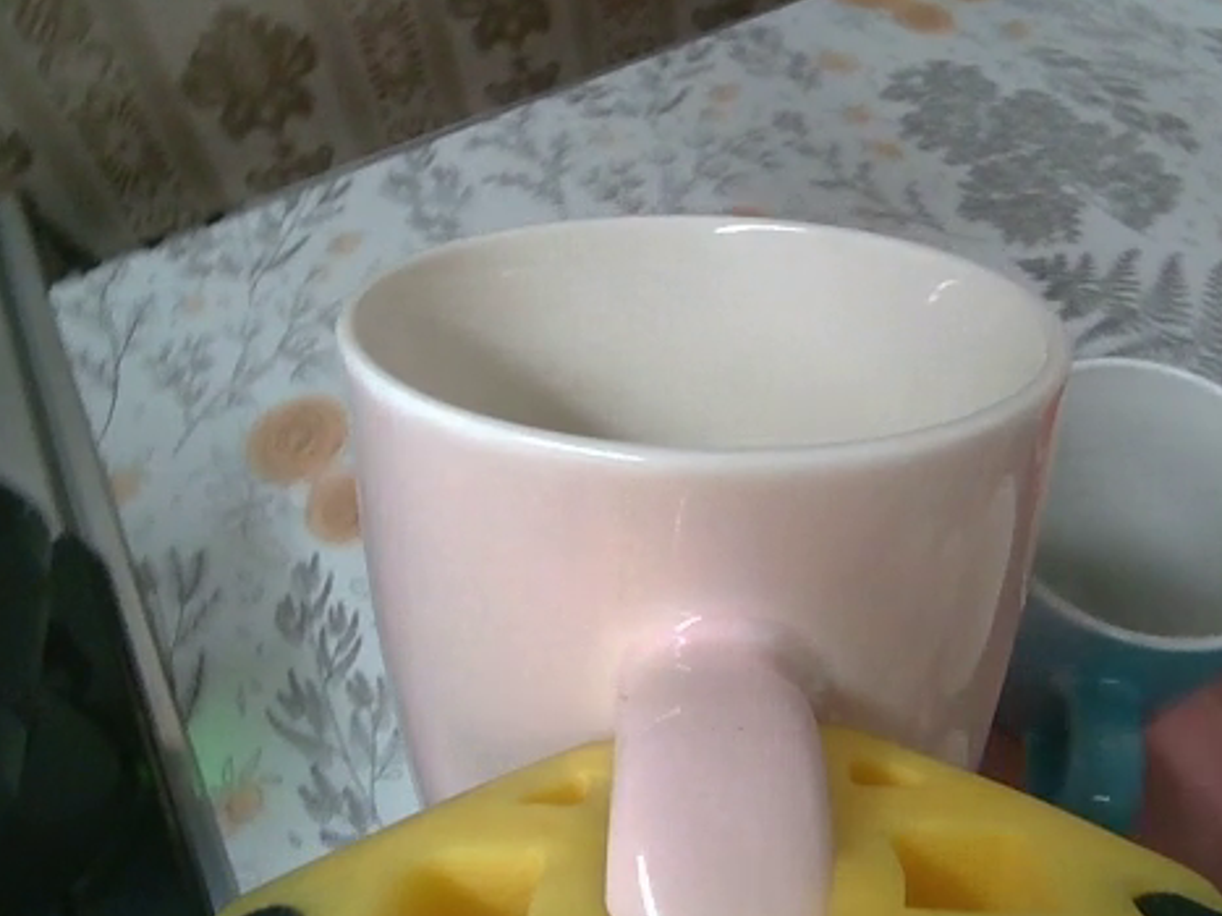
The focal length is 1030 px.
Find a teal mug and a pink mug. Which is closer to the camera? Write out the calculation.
Teal mug: at (1163, 527), depth ≈ 27.3 cm
Pink mug: at (692, 501), depth ≈ 8.0 cm
Compare the depths: 8.0 < 27.3
Closer: pink mug
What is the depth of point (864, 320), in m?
0.14
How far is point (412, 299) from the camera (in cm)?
12.5
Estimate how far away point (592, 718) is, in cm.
9.1
